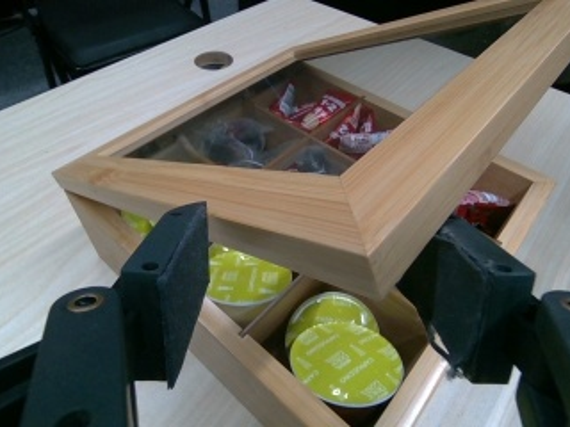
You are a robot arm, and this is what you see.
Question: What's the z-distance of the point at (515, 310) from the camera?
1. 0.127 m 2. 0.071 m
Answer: 2

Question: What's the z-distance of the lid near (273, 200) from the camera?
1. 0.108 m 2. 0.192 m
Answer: 1

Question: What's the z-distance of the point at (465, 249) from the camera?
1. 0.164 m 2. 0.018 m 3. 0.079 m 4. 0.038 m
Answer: 3

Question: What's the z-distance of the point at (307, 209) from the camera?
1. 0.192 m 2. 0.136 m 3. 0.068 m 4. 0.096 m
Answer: 4

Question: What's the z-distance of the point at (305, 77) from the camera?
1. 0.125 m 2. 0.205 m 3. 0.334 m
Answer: 3

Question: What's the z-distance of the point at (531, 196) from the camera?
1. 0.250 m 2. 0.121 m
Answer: 1

